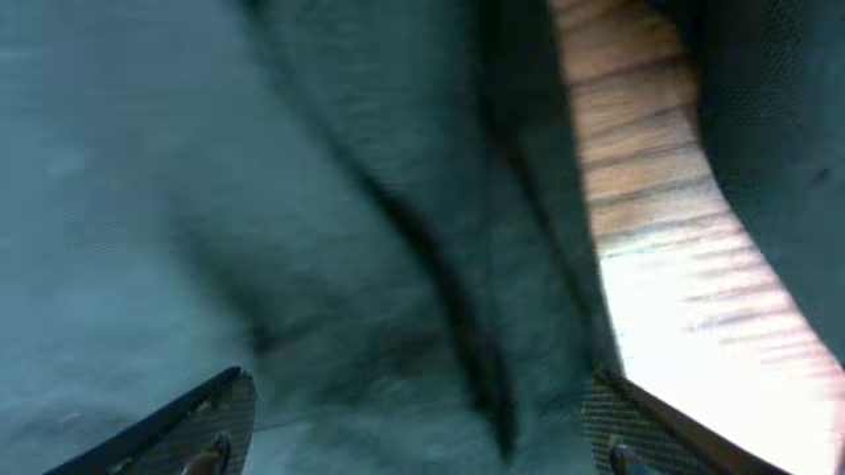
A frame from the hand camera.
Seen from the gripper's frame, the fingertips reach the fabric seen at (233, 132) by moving 4.1 centimetres left, 5.3 centimetres up and 2.3 centimetres forward.
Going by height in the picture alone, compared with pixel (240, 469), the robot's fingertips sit higher.
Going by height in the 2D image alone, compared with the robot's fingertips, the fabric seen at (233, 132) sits higher.
